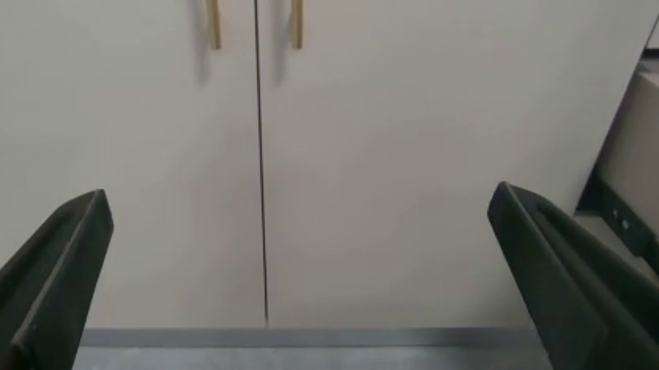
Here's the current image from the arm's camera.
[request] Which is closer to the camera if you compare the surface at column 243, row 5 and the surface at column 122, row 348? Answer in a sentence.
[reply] The surface at column 243, row 5 is the nearer one.
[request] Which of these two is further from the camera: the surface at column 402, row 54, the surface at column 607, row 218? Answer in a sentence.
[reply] The surface at column 607, row 218 is the more distant one.
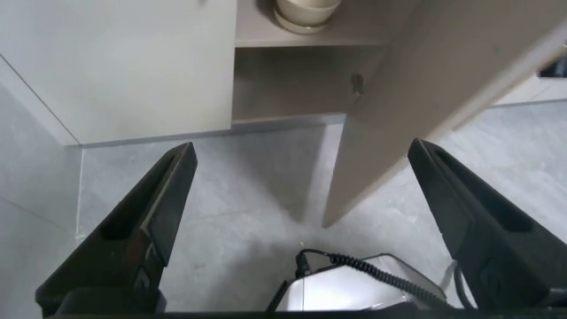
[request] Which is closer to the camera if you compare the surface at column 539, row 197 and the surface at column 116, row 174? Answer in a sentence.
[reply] The surface at column 116, row 174 is the nearer one.
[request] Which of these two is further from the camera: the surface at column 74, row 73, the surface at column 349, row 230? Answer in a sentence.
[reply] The surface at column 349, row 230 is the more distant one.
